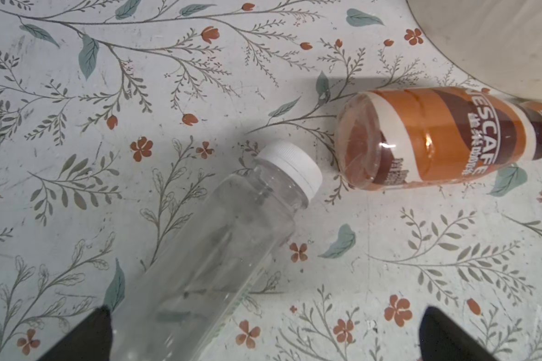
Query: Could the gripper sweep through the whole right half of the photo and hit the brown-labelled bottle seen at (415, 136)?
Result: Yes.
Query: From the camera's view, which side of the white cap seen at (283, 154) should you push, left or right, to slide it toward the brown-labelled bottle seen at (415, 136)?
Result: Left.
